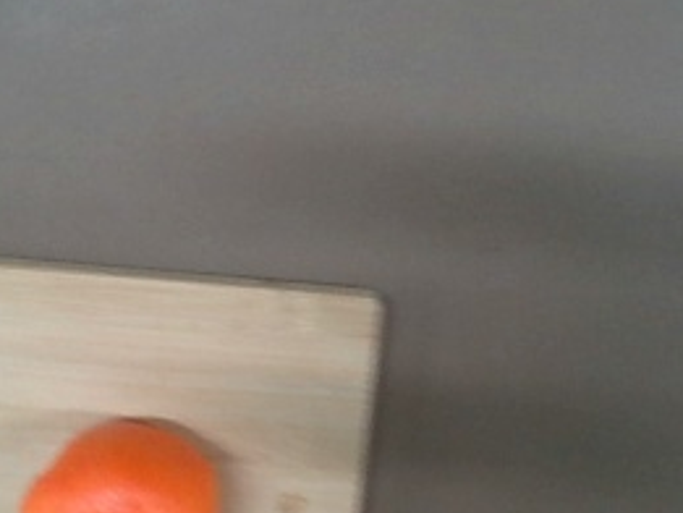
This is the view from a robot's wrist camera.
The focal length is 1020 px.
Q1. In this picture, how far from the camera is the point at 626,430?
A: 42.2 cm B: 75.9 cm
A1. A: 42.2 cm

Q2. What is the depth value of the point at 430,420?
A: 21.3 cm B: 41.6 cm
A2. B: 41.6 cm

Q3. Is the gap between the camera and the point at 187,218 smaller than 20 cm?
A: Yes B: No
A3. B: No

Q4. what depth is the point at 312,495 at
A: 24.1 cm B: 40.6 cm
A4. B: 40.6 cm

